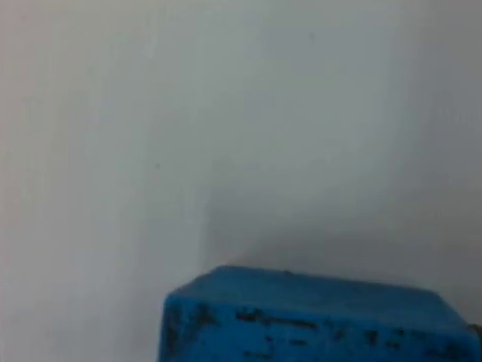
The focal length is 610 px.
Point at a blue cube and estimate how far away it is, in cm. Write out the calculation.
Pixel: (315, 352)
Edge pixels: (159, 347), (480, 347)
Span in pixels = 480 − 159 = 321 px
Real span ≈ 5.0 cm
Distance from the camera = focal length × real span ÷ span in pixels = 610 × 5.0 ÷ 321 = 9.5 cm
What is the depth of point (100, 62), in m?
0.152
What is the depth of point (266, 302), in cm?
10.0
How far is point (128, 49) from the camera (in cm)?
15.1
